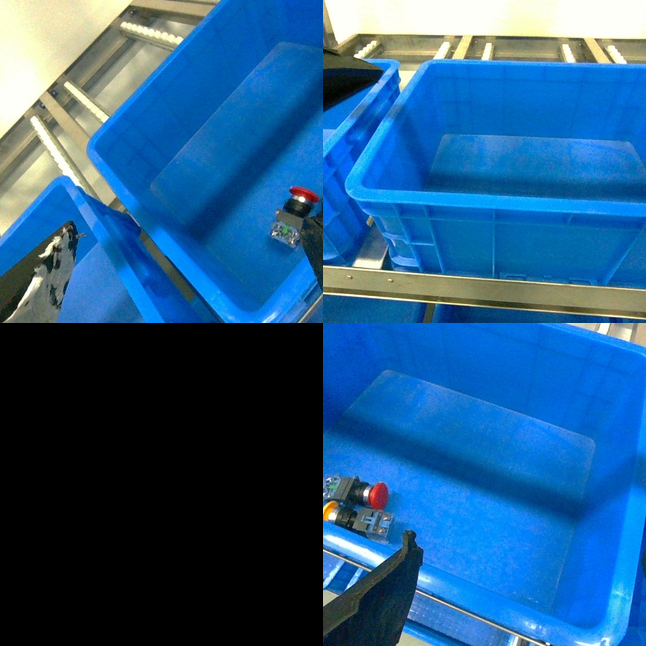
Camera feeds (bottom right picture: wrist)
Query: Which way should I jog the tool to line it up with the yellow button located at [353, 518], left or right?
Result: left
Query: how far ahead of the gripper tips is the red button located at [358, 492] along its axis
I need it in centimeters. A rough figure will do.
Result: 21
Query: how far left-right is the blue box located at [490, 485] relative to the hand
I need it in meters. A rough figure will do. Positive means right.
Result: -0.04
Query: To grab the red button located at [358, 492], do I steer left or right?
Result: left
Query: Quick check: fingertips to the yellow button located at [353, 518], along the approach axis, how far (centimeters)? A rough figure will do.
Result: 17
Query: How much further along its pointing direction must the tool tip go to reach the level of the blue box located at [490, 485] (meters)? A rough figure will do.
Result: 0.27
